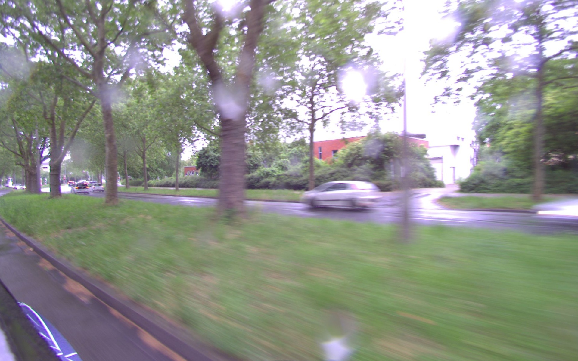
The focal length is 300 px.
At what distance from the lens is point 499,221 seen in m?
13.4

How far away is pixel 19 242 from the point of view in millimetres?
8880

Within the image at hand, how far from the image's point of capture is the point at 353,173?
98.4 ft

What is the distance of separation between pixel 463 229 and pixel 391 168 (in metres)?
18.3

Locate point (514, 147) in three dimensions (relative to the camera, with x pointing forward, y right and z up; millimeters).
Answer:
(21063, 16163, 2204)

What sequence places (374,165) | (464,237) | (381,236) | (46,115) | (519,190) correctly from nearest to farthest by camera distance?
(464,237) < (381,236) < (519,190) < (46,115) < (374,165)

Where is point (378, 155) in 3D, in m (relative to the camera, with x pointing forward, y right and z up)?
(27.31, 8.52, 2.08)

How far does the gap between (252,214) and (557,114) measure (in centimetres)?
2050

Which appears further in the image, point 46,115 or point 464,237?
point 46,115

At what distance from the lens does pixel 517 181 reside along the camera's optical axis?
792 inches

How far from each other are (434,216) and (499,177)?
9.55 metres

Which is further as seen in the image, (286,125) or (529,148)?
(286,125)

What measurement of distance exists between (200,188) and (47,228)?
3740cm

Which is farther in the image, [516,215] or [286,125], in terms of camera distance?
[286,125]

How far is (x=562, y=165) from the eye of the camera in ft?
72.4

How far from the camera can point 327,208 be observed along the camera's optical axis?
51.2ft

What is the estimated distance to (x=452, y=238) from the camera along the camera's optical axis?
21.1ft

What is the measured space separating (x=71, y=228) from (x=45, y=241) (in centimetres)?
248

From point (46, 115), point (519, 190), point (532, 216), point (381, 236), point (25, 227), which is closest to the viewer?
point (381, 236)

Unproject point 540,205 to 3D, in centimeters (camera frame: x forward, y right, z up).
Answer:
(1319, 1126, -111)

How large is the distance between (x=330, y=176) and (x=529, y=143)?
15.3 metres

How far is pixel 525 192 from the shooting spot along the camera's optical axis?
18.4 m

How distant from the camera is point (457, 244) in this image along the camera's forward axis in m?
6.36
